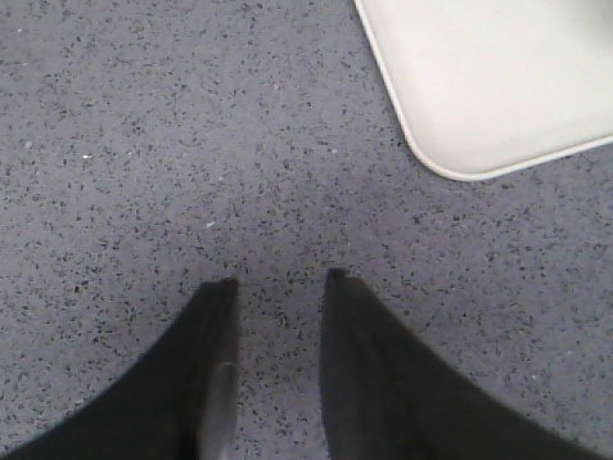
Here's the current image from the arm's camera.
The camera depth at the point at column 303, row 7 is 36.7 cm.
In this image, the depth of the point at column 413, row 312 is roughly 32.8 cm.
Relative to the camera, the point at column 40, row 30 sits at a depth of 36.5 cm.
The distance between the lens and the point at column 467, row 267 is 33.3 cm.
From the viewpoint of this photo, the point at column 260, row 233 is 33.7 cm away.
